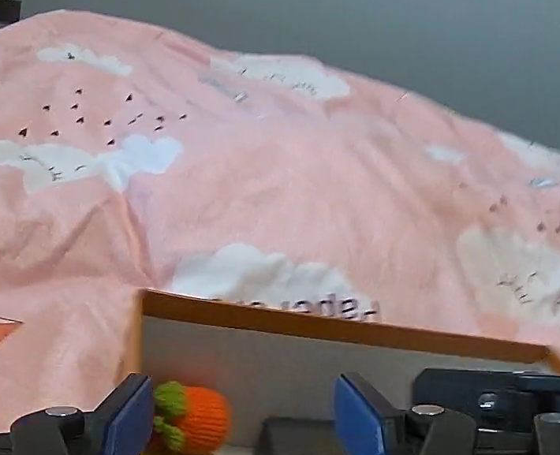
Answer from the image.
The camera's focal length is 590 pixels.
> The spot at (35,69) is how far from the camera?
78.8 centimeters.
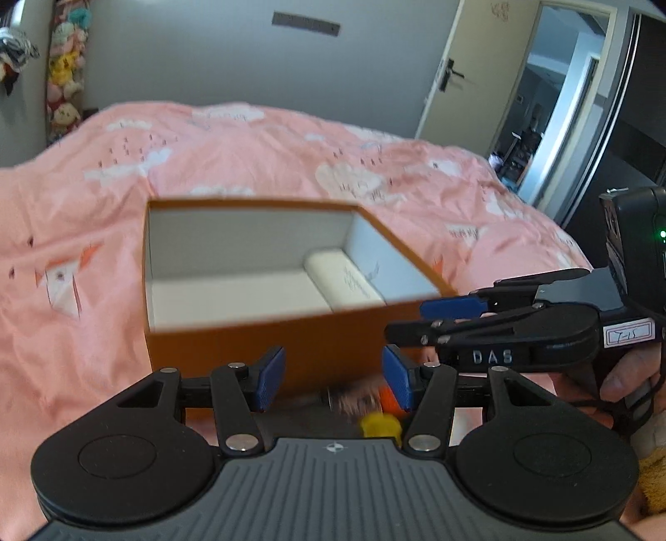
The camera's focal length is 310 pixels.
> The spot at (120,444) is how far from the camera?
5.0 centimeters.
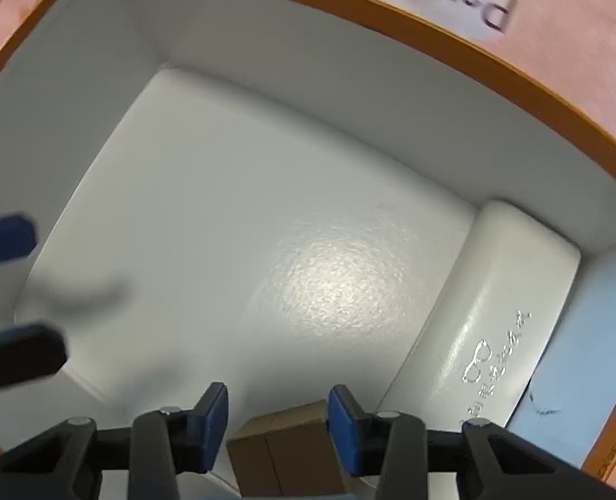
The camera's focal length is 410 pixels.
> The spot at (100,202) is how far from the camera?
24.0 centimeters.
